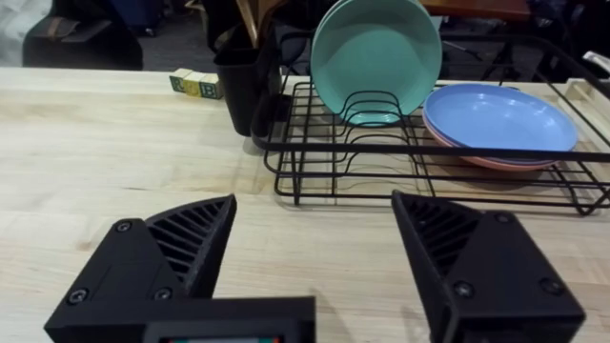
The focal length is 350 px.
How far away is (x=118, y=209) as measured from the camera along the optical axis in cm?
39.1

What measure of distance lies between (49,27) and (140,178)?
124.2 cm

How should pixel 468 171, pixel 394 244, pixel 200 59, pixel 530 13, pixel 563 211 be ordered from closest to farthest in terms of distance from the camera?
pixel 394 244 < pixel 563 211 < pixel 468 171 < pixel 530 13 < pixel 200 59

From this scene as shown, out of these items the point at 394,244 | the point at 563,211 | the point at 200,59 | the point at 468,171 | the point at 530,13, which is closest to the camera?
the point at 394,244

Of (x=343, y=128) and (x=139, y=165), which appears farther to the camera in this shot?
(x=343, y=128)

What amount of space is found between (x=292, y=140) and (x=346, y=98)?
3.95 inches

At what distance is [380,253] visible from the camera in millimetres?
344

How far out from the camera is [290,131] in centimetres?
51.1

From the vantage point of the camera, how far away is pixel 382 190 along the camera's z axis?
0.413 meters

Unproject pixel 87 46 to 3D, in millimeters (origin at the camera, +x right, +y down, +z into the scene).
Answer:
(-801, -436, 1257)

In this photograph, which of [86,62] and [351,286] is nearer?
[351,286]

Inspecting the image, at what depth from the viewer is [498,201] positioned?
39.3 centimetres

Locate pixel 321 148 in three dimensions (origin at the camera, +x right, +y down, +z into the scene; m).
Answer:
(0.012, -0.017, 0.318)

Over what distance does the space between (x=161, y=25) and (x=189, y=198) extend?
362.2cm

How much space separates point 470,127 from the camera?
451 mm

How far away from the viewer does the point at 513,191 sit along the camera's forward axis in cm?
41.0

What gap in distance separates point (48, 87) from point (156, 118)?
0.835 ft

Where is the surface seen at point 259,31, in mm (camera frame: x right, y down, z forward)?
(-69, -188, 486)

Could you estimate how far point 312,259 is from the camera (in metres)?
0.339

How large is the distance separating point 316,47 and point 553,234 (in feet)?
1.171

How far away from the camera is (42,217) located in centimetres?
38.2
